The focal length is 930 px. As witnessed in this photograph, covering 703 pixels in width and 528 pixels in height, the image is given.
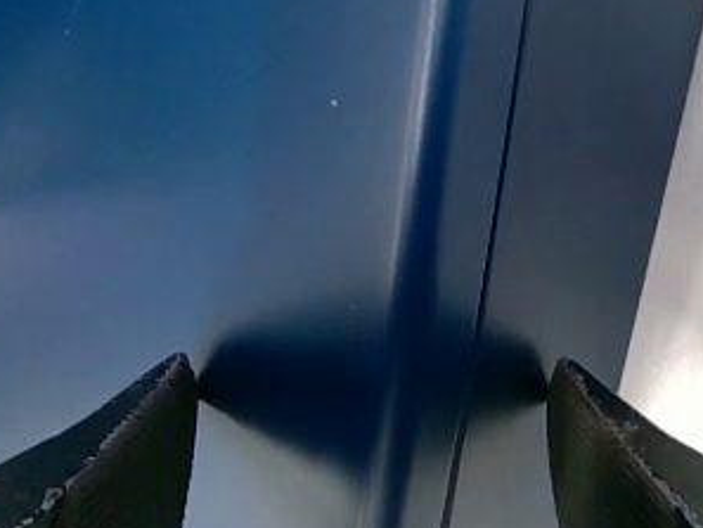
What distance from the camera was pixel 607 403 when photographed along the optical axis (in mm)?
122

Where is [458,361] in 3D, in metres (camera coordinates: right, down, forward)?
(0.014, 0.013, 0.123)

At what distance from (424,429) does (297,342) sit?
2.2 centimetres

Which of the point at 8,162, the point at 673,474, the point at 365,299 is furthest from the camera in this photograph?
the point at 8,162

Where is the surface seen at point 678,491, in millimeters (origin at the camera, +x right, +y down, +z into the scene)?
(33, 23, 91)

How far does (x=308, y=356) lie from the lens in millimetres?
128

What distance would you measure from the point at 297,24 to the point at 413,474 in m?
0.06

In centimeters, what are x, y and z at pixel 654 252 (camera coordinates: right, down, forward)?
(5.3, -0.2, 16.0)

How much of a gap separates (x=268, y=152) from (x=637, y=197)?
61 mm

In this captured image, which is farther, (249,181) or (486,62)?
(249,181)

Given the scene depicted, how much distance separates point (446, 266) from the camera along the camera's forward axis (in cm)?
11.4

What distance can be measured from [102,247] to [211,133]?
0.04 metres

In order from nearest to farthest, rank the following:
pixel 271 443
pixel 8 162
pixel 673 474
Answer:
pixel 673 474 → pixel 271 443 → pixel 8 162

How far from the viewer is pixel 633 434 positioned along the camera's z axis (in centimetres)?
11.0

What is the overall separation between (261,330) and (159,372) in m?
0.02

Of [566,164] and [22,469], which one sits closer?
[22,469]

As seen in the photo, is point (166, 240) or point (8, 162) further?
point (8, 162)

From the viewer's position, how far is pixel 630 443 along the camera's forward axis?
0.10m

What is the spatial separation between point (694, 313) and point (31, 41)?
124mm

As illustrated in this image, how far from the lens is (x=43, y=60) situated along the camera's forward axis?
0.16m

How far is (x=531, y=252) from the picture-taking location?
128mm

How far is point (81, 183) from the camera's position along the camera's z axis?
162mm

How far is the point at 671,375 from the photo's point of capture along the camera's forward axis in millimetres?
163
